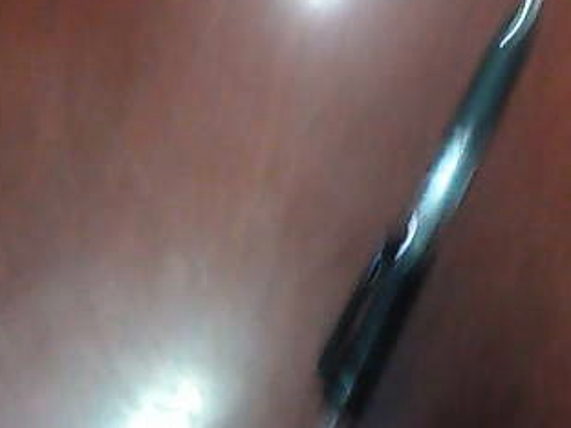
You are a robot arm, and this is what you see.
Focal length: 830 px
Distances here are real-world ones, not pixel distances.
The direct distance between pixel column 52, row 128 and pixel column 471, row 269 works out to 12.3 cm.
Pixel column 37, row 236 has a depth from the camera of 22.8 cm.
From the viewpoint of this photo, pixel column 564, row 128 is 23.4 cm away.
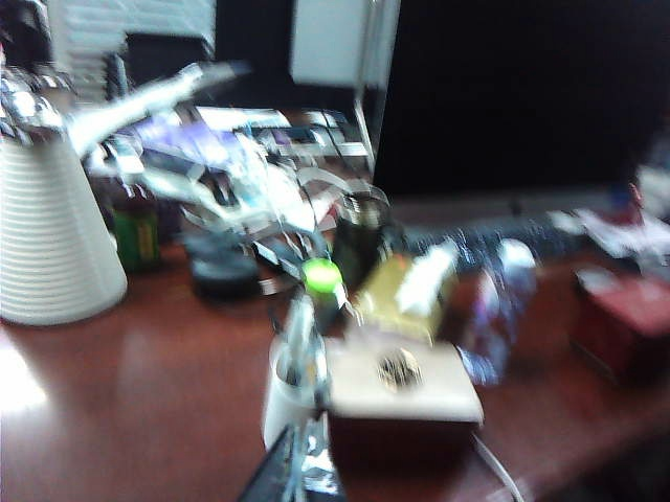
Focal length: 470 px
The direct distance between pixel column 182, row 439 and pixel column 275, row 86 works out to 92.3 cm.
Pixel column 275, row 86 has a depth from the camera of 119.1 cm.
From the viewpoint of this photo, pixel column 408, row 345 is 56.6 cm away.
